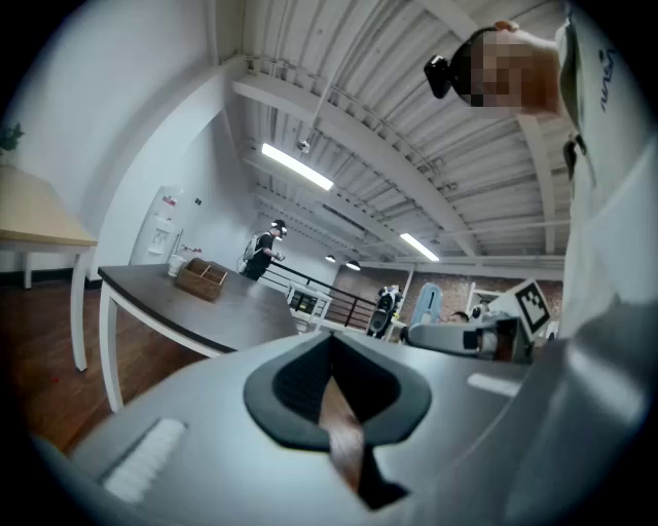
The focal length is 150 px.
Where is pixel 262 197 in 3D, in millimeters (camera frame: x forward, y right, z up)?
(4477, -2103, 1901)

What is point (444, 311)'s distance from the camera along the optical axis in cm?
321.9

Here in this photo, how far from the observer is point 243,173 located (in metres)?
3.236

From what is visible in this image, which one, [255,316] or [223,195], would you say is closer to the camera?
[255,316]

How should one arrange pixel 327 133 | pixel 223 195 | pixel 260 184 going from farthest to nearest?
1. pixel 260 184
2. pixel 223 195
3. pixel 327 133

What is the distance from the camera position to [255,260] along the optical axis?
244.3cm

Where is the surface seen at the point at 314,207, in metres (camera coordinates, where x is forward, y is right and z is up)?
(4.571, -0.472, 1.558)

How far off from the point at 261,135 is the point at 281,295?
2.905 meters

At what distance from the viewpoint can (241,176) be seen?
3.233 m

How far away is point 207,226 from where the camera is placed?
2.890 metres

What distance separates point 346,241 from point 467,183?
366.4 centimetres

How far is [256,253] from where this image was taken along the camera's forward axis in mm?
2419

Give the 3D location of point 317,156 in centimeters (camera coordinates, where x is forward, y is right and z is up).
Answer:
(248.1, -22.2, 181.8)

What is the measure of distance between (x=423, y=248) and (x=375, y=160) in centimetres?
209.7

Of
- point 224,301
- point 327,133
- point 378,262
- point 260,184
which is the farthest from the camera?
point 378,262

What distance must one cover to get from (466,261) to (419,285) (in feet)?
4.936

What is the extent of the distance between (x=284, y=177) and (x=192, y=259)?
298.7 cm

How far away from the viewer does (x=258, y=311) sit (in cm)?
74.8

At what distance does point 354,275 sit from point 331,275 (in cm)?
84.2

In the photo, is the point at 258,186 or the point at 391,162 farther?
the point at 258,186

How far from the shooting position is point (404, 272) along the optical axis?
4643 millimetres

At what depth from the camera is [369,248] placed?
16.645 ft
